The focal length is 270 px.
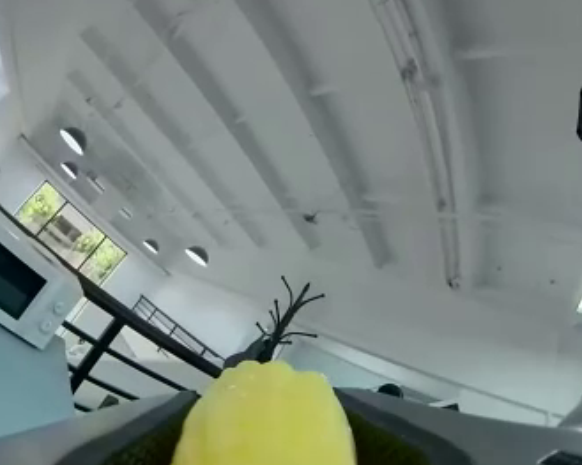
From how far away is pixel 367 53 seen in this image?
2.121 m

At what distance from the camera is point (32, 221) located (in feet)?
17.420

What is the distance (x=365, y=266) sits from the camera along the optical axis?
4.521 meters

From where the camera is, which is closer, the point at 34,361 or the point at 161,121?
the point at 34,361

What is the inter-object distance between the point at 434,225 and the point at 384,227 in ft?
2.367

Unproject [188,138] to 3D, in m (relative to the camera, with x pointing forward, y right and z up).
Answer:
(4.534, -1.814, 1.740)

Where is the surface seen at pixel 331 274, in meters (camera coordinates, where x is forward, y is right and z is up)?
(4.838, 0.751, -0.766)

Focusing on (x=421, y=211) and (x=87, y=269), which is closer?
(x=421, y=211)

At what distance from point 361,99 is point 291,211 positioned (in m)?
2.239

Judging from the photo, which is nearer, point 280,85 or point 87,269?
point 280,85

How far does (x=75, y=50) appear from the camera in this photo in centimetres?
336.3

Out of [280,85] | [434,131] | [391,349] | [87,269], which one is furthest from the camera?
[87,269]

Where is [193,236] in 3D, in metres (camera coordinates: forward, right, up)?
(6.805, -2.580, -0.064)

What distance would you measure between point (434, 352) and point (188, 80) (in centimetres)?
501.3

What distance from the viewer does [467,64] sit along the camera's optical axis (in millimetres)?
1696

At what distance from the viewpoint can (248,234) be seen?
5.799m

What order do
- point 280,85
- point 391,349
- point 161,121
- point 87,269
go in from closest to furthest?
1. point 280,85
2. point 391,349
3. point 161,121
4. point 87,269

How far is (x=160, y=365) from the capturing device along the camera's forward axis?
8.586 feet

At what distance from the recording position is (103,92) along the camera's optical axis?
409.5 centimetres

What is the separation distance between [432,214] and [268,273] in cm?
361.6

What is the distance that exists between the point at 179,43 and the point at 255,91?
1246 millimetres

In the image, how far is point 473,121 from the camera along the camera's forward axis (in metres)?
1.960

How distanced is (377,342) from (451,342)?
1040mm
